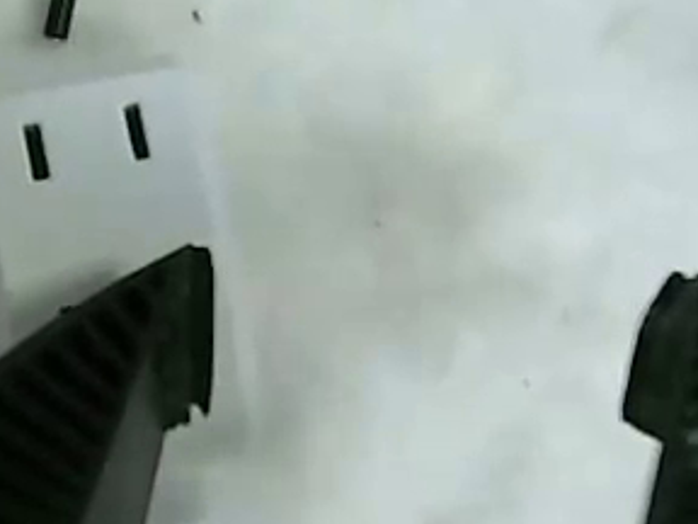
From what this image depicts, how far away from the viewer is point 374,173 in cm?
16.0

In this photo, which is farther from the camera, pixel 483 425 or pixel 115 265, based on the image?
pixel 483 425

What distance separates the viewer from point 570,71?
17.0 cm

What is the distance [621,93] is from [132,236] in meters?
0.082

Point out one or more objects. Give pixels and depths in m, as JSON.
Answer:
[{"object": "white two-slot socket", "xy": [88, 173], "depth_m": 0.131}]

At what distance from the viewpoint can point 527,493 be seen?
161mm

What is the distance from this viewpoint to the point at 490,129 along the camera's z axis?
16.5cm

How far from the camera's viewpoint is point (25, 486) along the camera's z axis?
0.317ft

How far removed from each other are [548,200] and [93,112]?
0.070m

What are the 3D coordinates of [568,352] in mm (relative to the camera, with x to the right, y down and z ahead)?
(31, 13, 164)

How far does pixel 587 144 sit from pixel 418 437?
0.167ft

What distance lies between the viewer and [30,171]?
130 mm

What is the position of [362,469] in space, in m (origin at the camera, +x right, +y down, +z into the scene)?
(0.002, 0.028, 0.155)

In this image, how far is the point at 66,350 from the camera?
111 millimetres

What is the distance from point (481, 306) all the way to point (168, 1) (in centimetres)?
6.3

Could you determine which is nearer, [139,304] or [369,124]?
[139,304]

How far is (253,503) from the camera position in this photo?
0.496 feet
